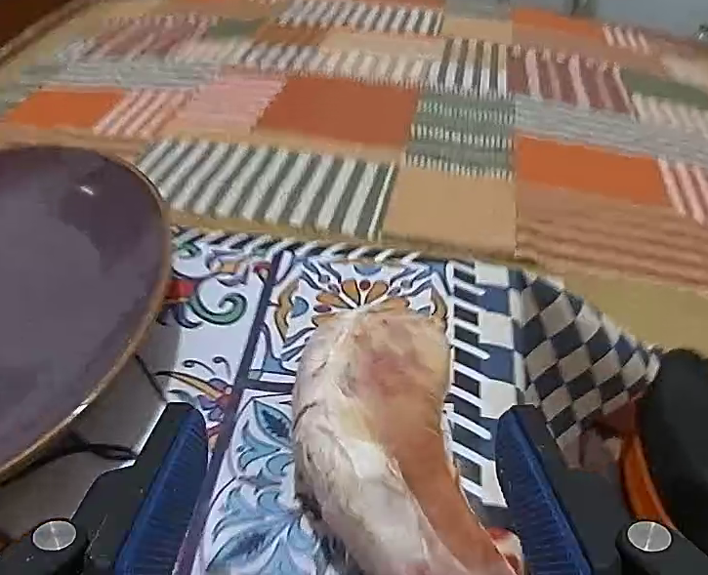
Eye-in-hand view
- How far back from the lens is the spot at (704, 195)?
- 0.619 metres
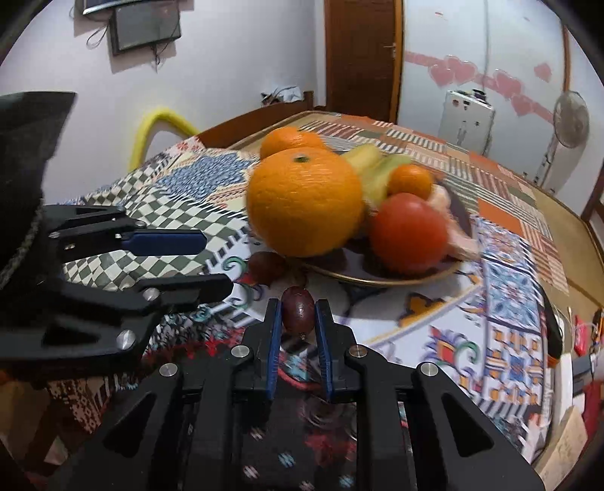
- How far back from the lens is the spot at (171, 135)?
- 1.126 metres
